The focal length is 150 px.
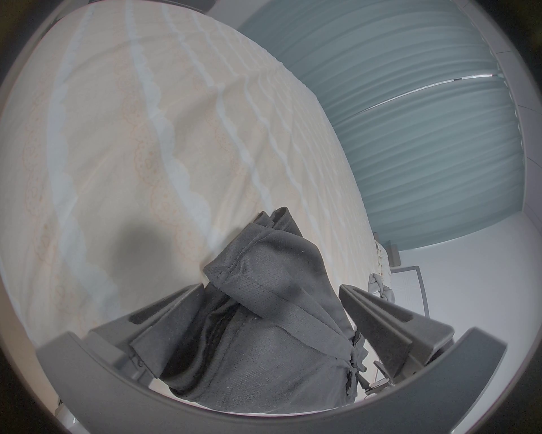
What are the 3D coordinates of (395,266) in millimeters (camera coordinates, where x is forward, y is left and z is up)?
(1365, -1504, -582)

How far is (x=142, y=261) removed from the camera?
0.061 metres

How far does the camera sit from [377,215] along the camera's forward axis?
142.9 centimetres

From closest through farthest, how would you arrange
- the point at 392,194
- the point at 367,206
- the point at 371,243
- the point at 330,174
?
1. the point at 330,174
2. the point at 371,243
3. the point at 392,194
4. the point at 367,206

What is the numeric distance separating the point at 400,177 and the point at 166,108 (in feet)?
5.695

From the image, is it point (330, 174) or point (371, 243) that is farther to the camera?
point (371, 243)

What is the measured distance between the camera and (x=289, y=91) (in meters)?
0.366

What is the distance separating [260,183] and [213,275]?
0.102 m

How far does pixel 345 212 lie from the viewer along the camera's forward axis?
0.434m

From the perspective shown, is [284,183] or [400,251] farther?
[400,251]

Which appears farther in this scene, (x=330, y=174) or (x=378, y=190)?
(x=378, y=190)

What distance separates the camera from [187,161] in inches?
3.73

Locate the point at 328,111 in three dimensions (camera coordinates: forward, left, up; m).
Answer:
(1.129, -0.542, 0.982)

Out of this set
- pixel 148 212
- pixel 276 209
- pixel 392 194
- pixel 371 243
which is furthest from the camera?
pixel 392 194

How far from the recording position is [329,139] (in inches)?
23.69

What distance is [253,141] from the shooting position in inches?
6.37

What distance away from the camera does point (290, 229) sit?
0.164 m

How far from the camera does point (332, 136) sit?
0.726 meters

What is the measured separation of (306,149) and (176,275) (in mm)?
316

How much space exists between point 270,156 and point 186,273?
16.1 cm

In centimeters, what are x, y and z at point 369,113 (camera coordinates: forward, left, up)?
(97.2, -88.1, 91.7)

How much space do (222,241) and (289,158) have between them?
0.173 meters

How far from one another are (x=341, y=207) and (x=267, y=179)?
31.3cm
